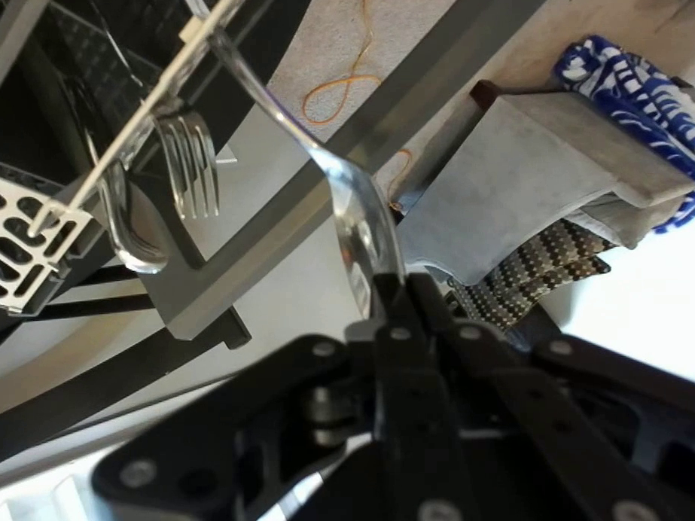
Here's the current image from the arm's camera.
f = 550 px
which farther the surface at (111, 340) or the surface at (659, 78) - the surface at (659, 78)
the surface at (583, 159) distance from lens - 1883 millimetres
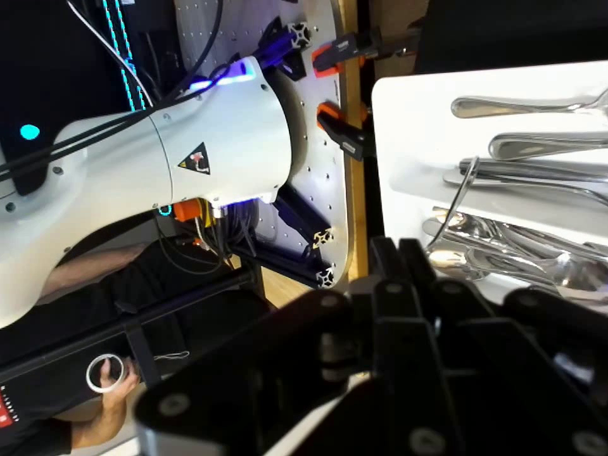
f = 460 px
which farther the white tray at pixel (415, 120) or the surface at (533, 175) - the white tray at pixel (415, 120)
the surface at (605, 415) distance from lens - 74 millimetres
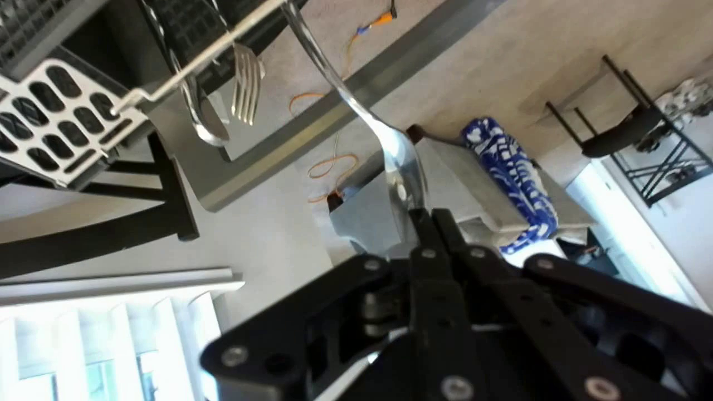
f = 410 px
which farther the surface at (626, 283) or the surface at (56, 311) - the surface at (56, 311)
the surface at (558, 187) distance from lens - 2864 millimetres
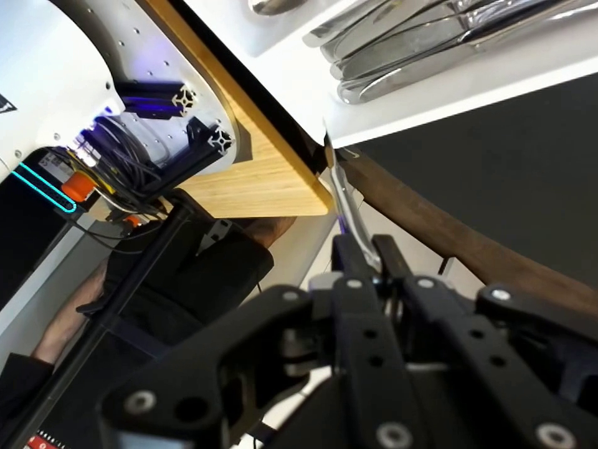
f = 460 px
which farther the surface at (51, 73) or the surface at (391, 64) - the surface at (51, 73)
the surface at (228, 176) distance from lens - 630 millimetres
